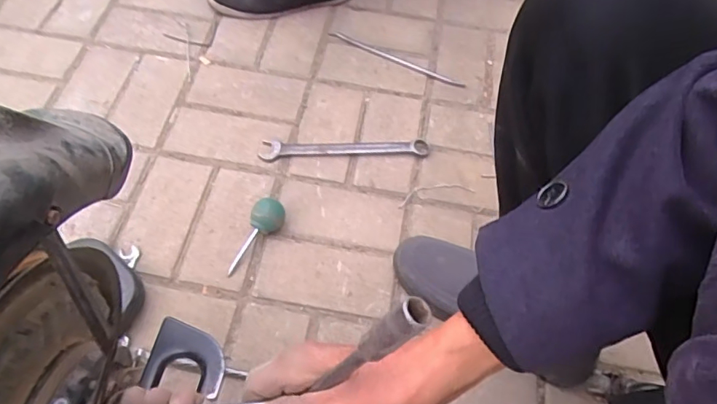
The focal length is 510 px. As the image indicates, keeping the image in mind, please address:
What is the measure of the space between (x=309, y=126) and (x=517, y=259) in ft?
1.933

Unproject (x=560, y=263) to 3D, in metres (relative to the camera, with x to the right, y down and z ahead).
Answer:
(0.112, 0.034, 0.286)

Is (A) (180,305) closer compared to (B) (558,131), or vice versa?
(B) (558,131)

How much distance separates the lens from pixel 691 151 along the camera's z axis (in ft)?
0.896

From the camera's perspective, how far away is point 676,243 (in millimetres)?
273

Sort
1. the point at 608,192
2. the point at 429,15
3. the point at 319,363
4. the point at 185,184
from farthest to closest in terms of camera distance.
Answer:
the point at 429,15, the point at 185,184, the point at 319,363, the point at 608,192

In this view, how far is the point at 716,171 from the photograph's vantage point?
26.7cm

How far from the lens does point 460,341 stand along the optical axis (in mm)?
311

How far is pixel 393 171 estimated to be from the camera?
2.639 ft

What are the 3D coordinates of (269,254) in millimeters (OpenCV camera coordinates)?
(-126, 75, 726)

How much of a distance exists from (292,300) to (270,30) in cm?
51.7

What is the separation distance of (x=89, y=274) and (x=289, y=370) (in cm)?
22.9

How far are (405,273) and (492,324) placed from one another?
0.372 m

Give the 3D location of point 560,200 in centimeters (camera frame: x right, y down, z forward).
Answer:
(12.0, -0.1, 30.7)

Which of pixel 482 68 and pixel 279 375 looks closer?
pixel 279 375

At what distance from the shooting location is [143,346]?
2.137 feet

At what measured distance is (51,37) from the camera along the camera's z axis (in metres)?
0.912

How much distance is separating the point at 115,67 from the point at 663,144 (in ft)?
2.849

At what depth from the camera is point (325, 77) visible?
89.6 centimetres

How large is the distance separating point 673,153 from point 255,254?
55.9 cm

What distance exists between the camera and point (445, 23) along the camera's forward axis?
38.78 inches

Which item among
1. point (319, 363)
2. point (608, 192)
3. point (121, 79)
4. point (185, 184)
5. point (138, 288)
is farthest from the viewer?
point (121, 79)

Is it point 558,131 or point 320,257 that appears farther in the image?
point 320,257
